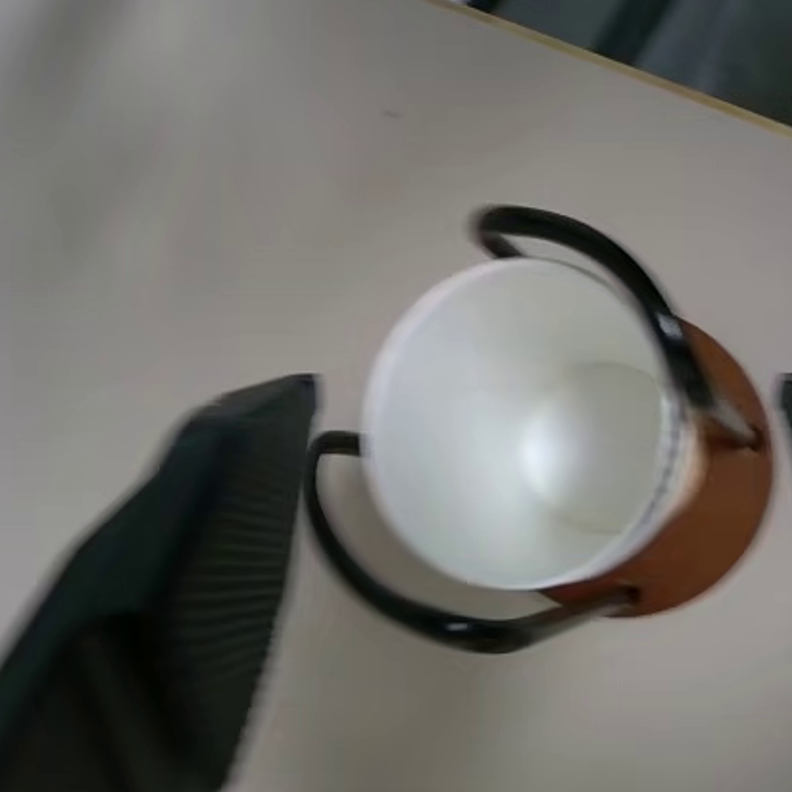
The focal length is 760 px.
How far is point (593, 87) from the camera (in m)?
0.29
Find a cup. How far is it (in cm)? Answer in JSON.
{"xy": [541, 400], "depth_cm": 24.7}
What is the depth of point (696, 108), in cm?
27.2
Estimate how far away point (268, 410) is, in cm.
8.5
